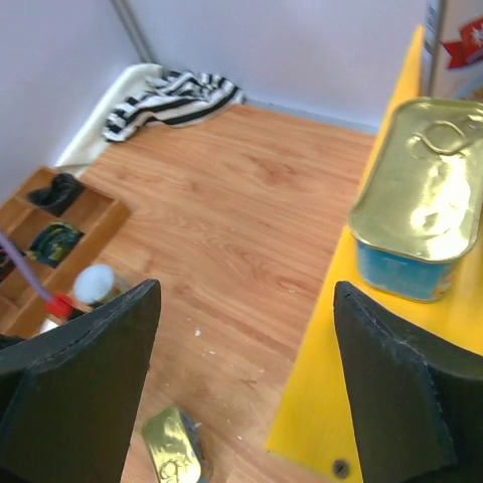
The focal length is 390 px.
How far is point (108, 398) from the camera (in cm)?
10.1
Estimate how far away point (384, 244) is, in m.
0.173
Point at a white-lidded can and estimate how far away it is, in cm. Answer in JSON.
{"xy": [97, 286], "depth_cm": 61.2}
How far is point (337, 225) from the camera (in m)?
0.655
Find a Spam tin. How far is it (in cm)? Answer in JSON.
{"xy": [414, 216], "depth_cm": 17.7}
